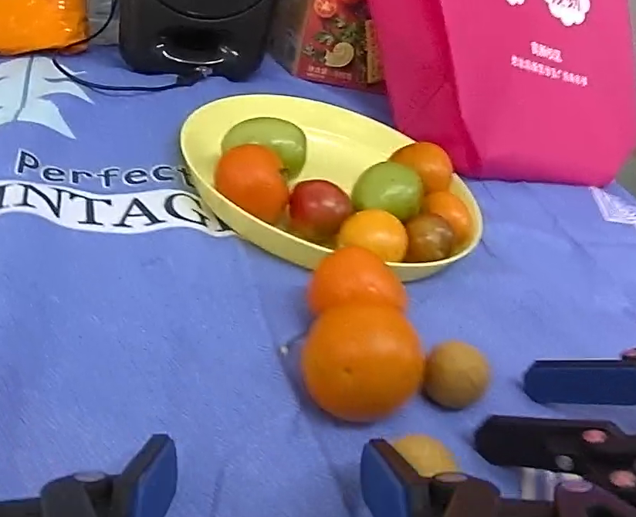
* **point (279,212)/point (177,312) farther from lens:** point (279,212)
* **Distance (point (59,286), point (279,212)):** 5 inches
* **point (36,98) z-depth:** 13 inches
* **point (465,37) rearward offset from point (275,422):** 8 inches
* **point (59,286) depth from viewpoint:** 8 inches
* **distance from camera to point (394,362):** 7 inches
